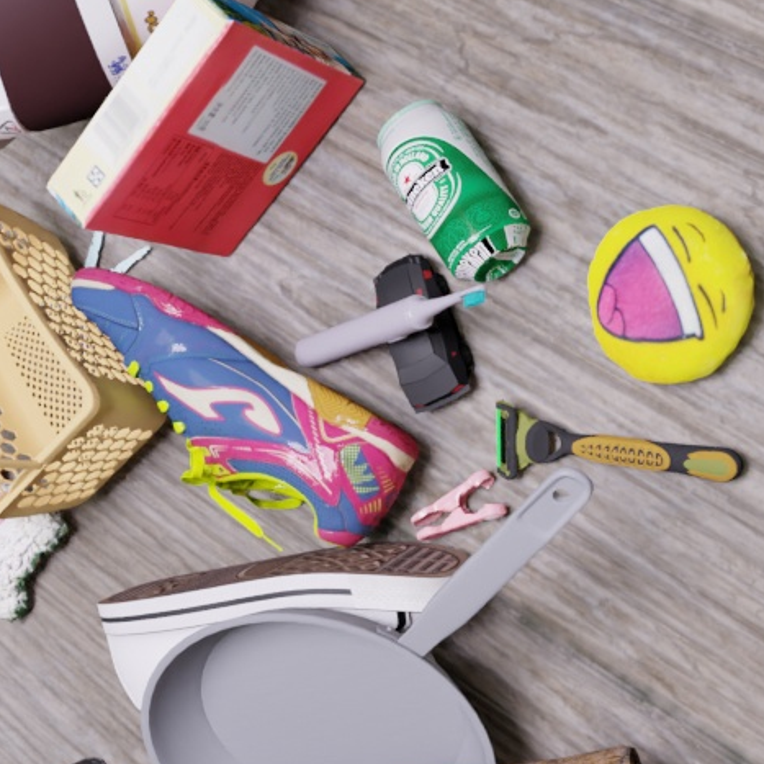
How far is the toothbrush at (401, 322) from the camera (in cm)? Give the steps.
Edges: (296, 360), (483, 288)
Actual size parallel to the image plane: about 11.1 cm
Apparent size = sqrt((483 - 296)^2 + (360 - 288)^2) = 200 px
Focal length: about 1500 px
Distance = focal length * actual size / apparent size = 1500 * 11.1 / 200 = 83.2 cm
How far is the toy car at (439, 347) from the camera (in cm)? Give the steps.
Edges: (399, 258), (448, 405)
Actual size parallel to the image plane: about 8.9 cm
Apparent size = sqrt((448 - 399)^2 + (405 - 258)^2) = 155 px
Distance = focal length * actual size / apparent size = 1500 * 8.9 / 155 = 86.1 cm
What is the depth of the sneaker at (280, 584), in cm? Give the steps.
Edges: (110, 657), (465, 554)
Actual size parallel to the image plane: about 21.7 cm
Apparent size = sqrt((465 - 110)^2 + (657 - 554)^2) = 370 px
Distance = focal length * actual size / apparent size = 1500 * 21.7 / 370 = 88.0 cm
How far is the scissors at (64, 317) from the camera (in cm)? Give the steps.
Edges: (0, 222), (139, 384)
Actual size parallel to the image plane: about 14.0 cm
Apparent size = sqrt((139 - 0)^2 + (384 - 222)^2) = 213 px
Distance = focal length * actual size / apparent size = 1500 * 14.0 / 213 = 98.6 cm
